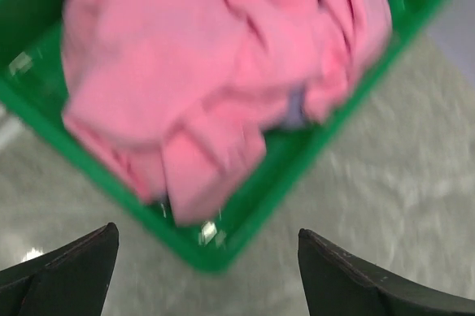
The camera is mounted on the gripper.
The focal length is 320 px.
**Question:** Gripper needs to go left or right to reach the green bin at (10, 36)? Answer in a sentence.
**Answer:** Horizontally, the green bin is offset from the gripper to the left.

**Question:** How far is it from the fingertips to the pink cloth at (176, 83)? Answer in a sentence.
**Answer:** Right now, the pink cloth is 0.116 m from the gripper tips.

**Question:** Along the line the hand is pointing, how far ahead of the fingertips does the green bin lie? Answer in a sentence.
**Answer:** Ignoring sideways offset, the green bin is ahead of the fingertips along the tool axis by 0.162 m.

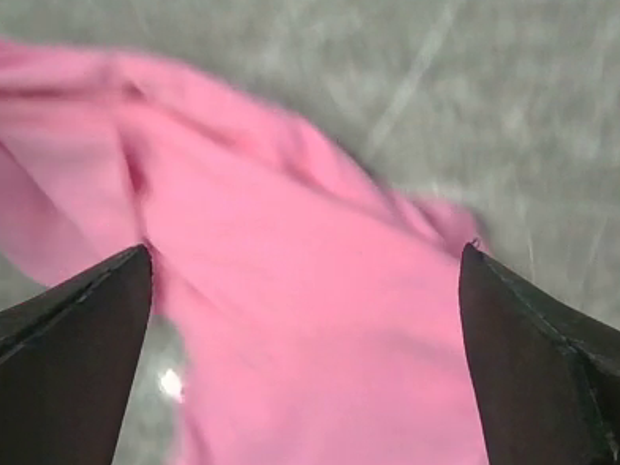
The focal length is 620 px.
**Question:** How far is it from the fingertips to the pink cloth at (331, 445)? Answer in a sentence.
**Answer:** Right now, the pink cloth at (331, 445) is 0.255 m from the gripper tips.

